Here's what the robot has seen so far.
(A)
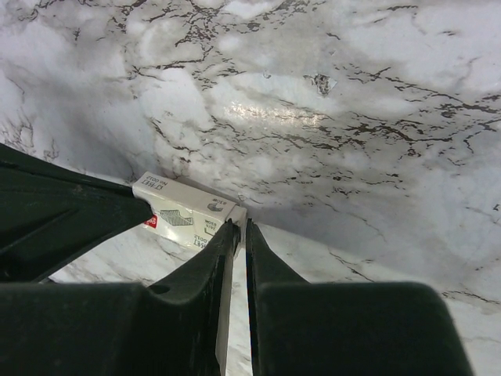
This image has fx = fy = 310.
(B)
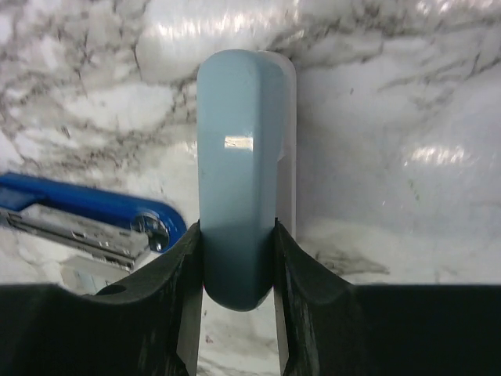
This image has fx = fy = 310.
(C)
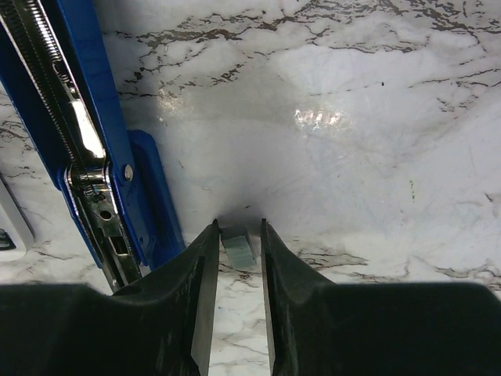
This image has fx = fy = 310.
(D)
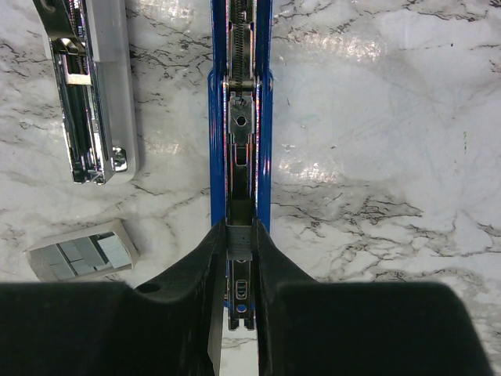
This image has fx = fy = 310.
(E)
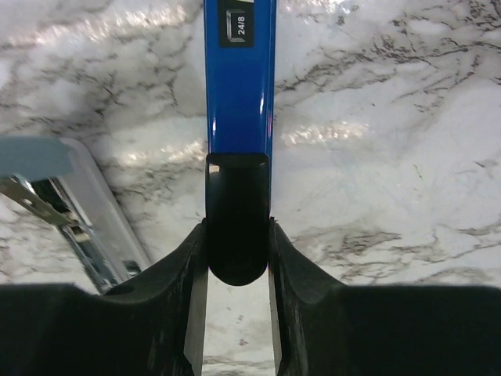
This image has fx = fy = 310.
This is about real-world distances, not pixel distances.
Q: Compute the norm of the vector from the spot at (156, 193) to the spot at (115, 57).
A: 3.1 inches
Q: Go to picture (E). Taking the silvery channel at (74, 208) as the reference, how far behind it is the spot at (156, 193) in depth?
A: 1.2 inches
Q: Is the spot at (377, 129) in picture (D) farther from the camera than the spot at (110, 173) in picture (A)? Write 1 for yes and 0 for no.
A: 0
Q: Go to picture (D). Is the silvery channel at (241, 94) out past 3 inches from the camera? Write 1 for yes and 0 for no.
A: 1
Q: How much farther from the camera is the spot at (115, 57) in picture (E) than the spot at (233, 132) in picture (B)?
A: 1.6 inches
